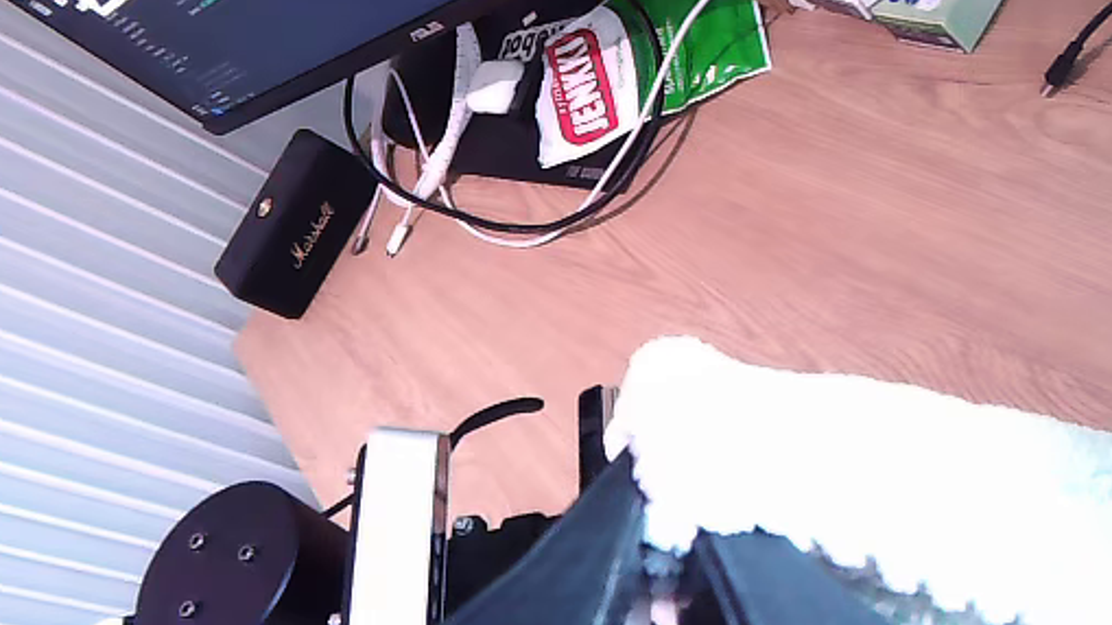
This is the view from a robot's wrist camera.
- I'm curious how wide the small black speaker @ [309, 206] is. Round it.
- 9 centimetres
- How long does the small black speaker @ [309, 206] measure from end to end? Round it.
- 16 centimetres
- How far is the small black speaker @ [309, 206] from where the picture was taken? Round it.
- 87 centimetres
